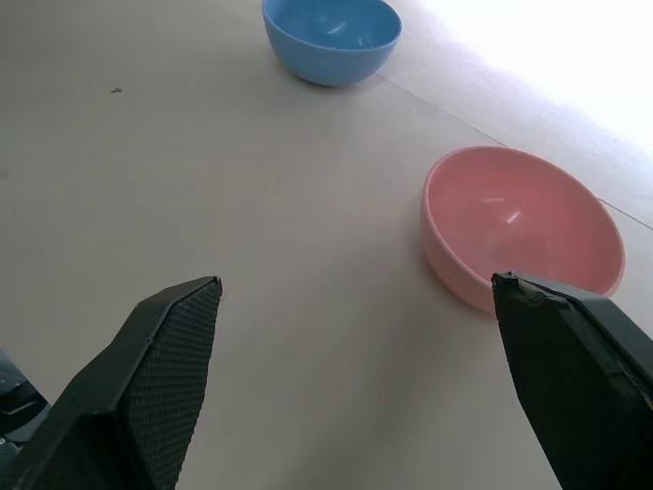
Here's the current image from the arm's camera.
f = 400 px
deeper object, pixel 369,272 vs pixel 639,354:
pixel 369,272
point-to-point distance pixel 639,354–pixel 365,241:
23.4 cm
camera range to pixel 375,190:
32.4 cm
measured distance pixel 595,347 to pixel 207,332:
7.7 cm
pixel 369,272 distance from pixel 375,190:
7.8 cm
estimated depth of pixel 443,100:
41.6 cm
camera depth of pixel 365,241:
29.3 cm
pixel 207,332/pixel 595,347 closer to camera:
pixel 595,347
